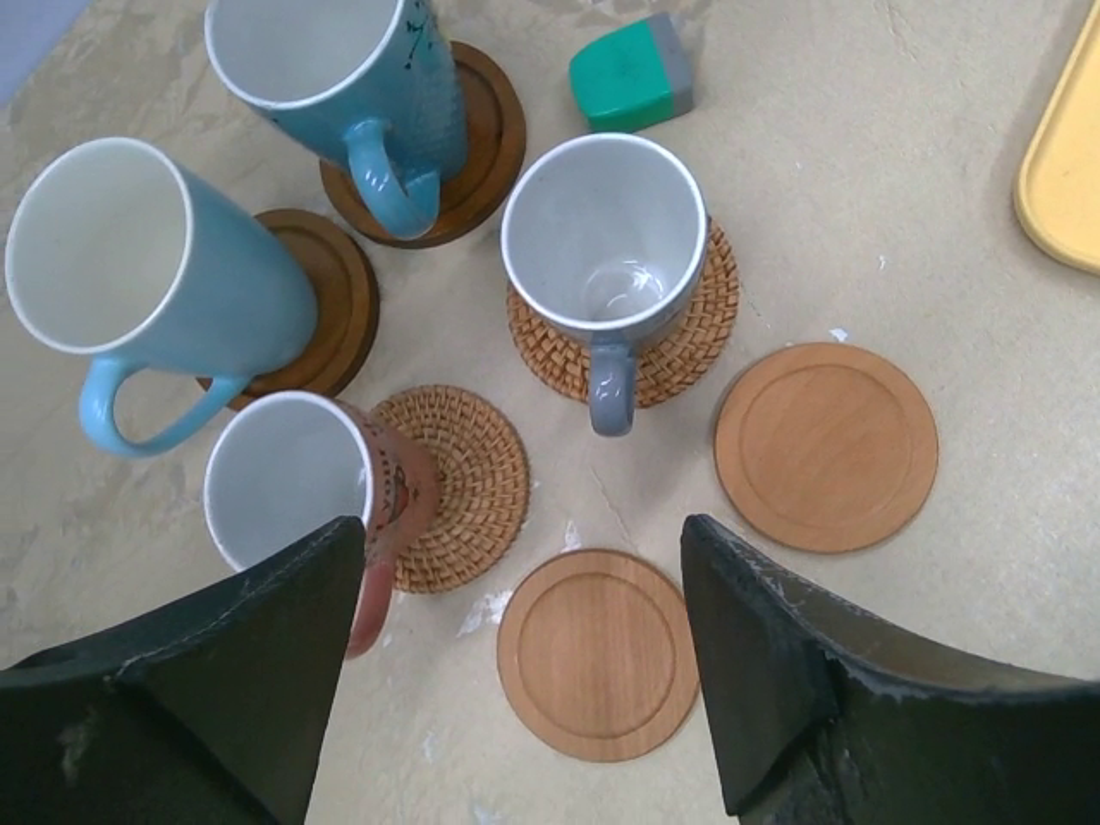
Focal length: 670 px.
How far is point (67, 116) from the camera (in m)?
0.404
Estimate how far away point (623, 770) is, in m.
0.288
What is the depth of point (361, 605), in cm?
26.5
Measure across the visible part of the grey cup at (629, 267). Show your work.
Actual size ≈ 6.1 cm
Opposite edges: (542, 318), (707, 223)
Size in the image = √((707 - 542)² + (318 - 223)²) = 190 px
